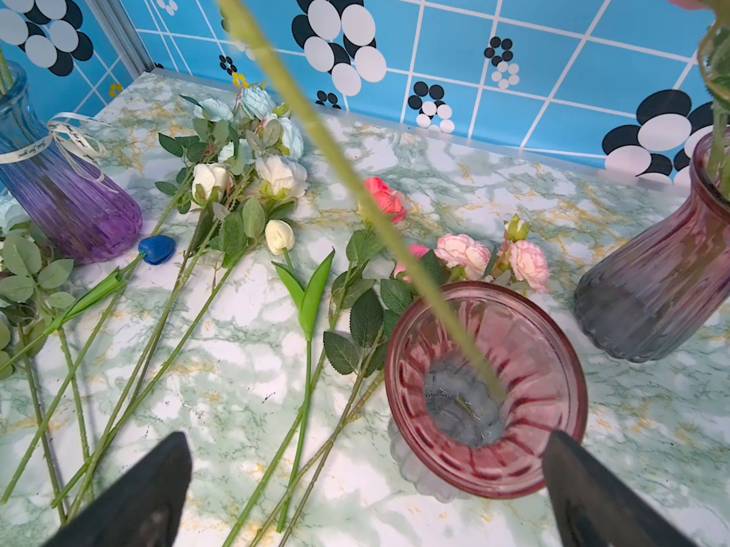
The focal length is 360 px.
Prompt: Tell me the distance from the viewpoint to the pink vase at (402, 376). Answer in a sentence.
Response: Measured from the camera, the pink vase at (402, 376) is 19.1 centimeters away.

Prompt: How far apart sideways are the gripper tips and the pink vase at (402, 376), and in what direction? Answer in a sentence.
Response: The horizontal offset in the image from the tool tip to the pink vase at (402, 376) is 2.3 centimeters right.

